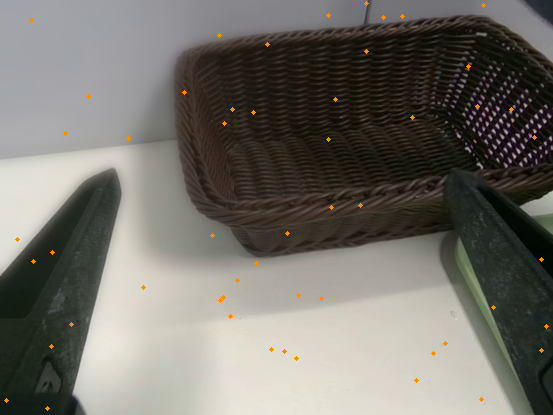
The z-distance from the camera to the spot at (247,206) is 263 mm.
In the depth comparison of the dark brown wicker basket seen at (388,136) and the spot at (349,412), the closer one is the spot at (349,412).
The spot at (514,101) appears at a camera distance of 382 mm.
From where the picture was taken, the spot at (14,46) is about 348 mm away.
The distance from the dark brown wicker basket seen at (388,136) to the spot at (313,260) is 163 mm.
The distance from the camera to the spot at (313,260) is 357 mm.
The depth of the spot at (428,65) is 423 mm.
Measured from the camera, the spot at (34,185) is 406 mm away.
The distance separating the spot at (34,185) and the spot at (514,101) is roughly 444 mm.
